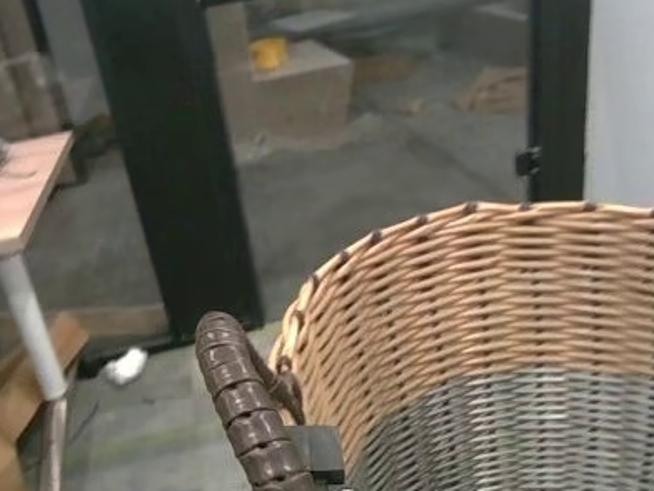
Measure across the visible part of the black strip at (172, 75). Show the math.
Physical size: about 28.8 cm
Opposite edges: (107, 94), (215, 64)
Size in the image = sqrt((215 - 107)^2 + (94 - 64)^2) = 112 px
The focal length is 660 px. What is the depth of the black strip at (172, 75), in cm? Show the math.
Distance = focal length * physical size / size in the image = 660 * 28.8 / 112 = 169.7 cm
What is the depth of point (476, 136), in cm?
194.5
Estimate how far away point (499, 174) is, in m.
2.010
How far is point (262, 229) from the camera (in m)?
1.962
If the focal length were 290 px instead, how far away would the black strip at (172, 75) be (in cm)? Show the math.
Distance = focal length * physical size / size in the image = 290 * 28.8 / 112 = 74.6 cm
